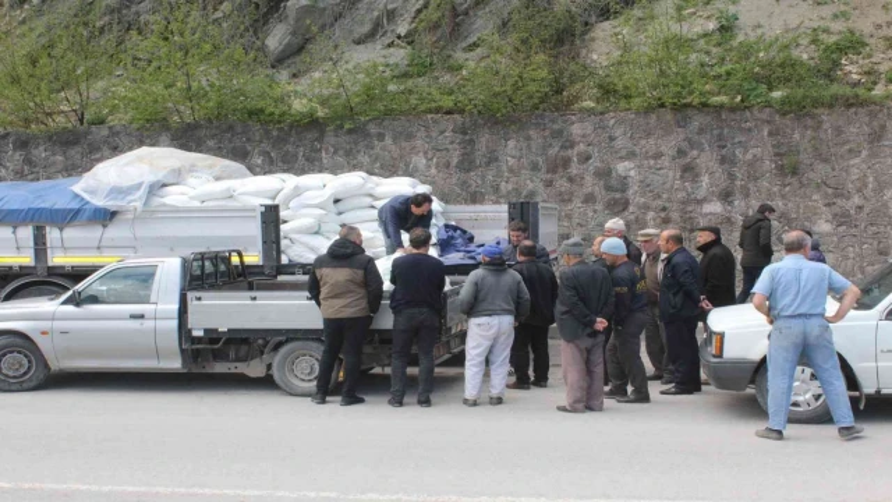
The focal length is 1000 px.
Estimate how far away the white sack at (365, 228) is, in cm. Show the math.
Endpoints: (349, 224), (379, 222)
Physical span ≈ 38.8 cm
Span in the image = √((379 - 349)² + (224 - 222)²) = 30 px
Depth = focal length · physical span / span in the image = 1000 · 38.8 / 30 = 1293.3 cm
